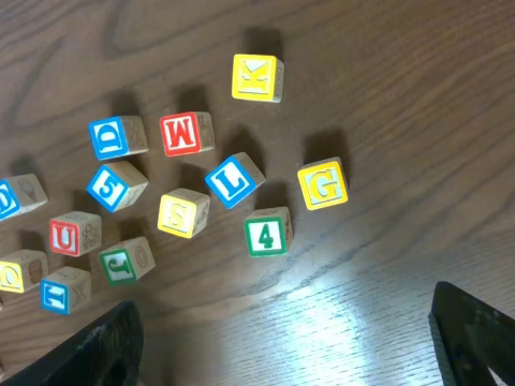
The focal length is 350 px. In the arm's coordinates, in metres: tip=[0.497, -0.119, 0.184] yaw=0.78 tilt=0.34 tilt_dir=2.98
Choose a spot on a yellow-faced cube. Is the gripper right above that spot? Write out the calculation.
Yellow-faced cube: at (320, 175)
Where the gripper would land: (322, 207)
Error right in the picture ≈ -0.002 m
Error up in the picture ≈ 0.023 m
Picture right, in the arm's axes = (cos(yaw), sin(yaw)) = (cos(0.78), sin(0.78)) = (0.711, 0.703)
Picture up, in the arm's axes = (-sin(yaw), cos(yaw)) = (-0.703, 0.711)
Move = error right × picture right + error up × picture up = -0.002 × (0.711, 0.703) + 0.023 × (-0.703, 0.711) = (-0.018, 0.015) m
Target = tip + move = (0.497, -0.119) + (-0.018, 0.015) = (0.479, -0.104) m
Distance to move = √((-0.018)² + 0.015²) = 0.023 m
Lined up (within 0.02 m)? 0.023 ≥ 0.02, so no
